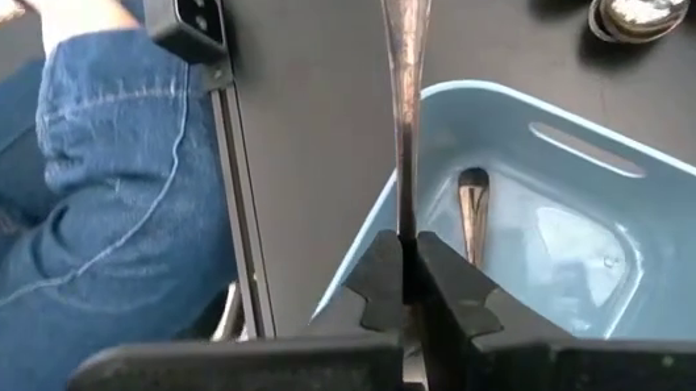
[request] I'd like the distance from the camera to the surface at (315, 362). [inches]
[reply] approx. 1.4in
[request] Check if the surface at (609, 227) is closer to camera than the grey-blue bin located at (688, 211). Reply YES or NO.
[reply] NO
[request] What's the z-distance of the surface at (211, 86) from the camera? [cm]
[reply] approx. 29.4cm
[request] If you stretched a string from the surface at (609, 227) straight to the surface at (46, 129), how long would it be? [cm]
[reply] approx. 36.4cm
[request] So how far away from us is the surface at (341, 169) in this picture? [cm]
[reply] approx. 29.3cm
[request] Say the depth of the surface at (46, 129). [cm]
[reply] approx. 30.5cm
